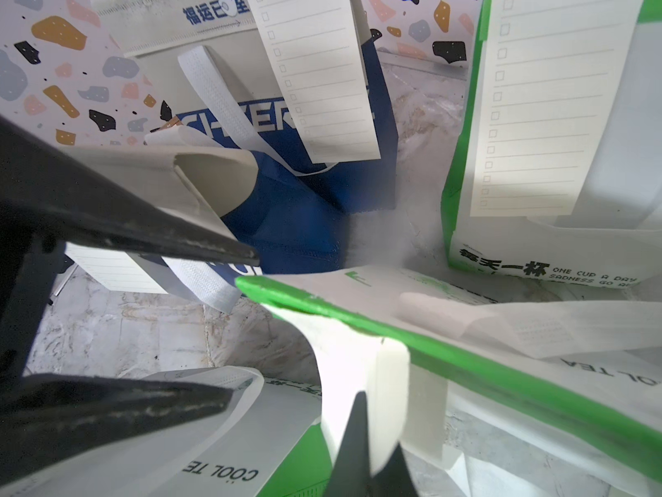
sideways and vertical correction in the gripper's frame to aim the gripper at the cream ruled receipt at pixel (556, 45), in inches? Right by 3.7 in; up by 4.3 in.
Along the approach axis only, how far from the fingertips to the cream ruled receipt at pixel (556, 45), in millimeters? 109 mm.
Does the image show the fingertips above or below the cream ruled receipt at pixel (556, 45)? Below.
